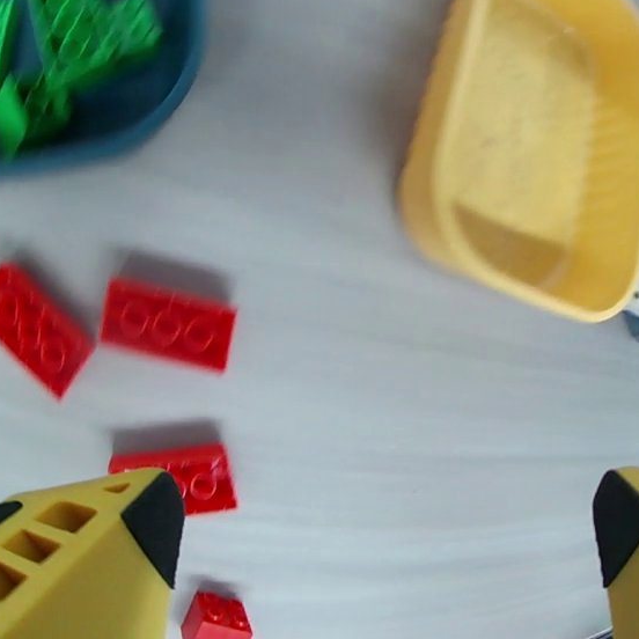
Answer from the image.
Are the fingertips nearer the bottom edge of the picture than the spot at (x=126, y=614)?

No.

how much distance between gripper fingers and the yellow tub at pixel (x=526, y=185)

The yellow tub at pixel (x=526, y=185) is 27.1 cm away.

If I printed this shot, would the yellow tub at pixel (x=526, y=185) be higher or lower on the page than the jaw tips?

The yellow tub at pixel (x=526, y=185) is higher in the shot.

